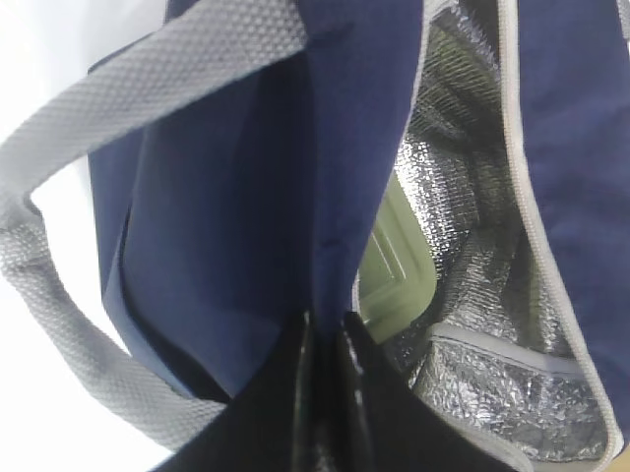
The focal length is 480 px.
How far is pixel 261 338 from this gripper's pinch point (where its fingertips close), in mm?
20

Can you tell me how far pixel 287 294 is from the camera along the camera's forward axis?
12.5 cm

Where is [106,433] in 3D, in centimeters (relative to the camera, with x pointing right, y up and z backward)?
(-11.3, -11.6, -26.5)

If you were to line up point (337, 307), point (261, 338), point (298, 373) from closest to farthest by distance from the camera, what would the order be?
point (298, 373), point (337, 307), point (261, 338)

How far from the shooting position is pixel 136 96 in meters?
0.107

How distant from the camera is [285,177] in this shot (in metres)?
0.119

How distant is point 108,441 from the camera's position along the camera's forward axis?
0.266 m

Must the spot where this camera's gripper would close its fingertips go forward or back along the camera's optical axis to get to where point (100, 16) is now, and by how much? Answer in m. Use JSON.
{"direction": "forward", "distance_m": 0.150}

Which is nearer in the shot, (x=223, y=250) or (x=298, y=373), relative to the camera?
(x=298, y=373)

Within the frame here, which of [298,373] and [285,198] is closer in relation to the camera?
[298,373]

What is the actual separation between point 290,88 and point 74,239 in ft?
0.647

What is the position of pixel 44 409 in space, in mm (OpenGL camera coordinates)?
(-140, -98, -254)

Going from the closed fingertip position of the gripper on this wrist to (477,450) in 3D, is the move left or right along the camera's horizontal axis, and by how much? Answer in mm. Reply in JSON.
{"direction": "right", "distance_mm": 20}

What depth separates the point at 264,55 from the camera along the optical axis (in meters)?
0.106

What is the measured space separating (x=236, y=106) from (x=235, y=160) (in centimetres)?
1.3

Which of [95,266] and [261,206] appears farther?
[95,266]

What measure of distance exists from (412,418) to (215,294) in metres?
0.072

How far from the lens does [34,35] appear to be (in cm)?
25.8

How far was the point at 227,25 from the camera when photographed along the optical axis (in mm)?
102

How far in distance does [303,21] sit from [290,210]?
0.043m

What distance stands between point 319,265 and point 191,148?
0.045 metres

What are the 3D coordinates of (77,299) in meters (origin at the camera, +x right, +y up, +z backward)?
(-0.127, -0.042, -0.262)

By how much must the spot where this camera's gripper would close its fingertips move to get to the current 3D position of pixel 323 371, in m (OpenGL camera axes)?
(0.000, 0.000, 0.017)

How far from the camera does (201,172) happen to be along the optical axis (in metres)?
0.124

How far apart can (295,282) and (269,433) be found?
55 mm

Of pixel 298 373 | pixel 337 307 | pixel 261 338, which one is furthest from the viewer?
pixel 261 338

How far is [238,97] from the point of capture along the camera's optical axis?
4.63 inches
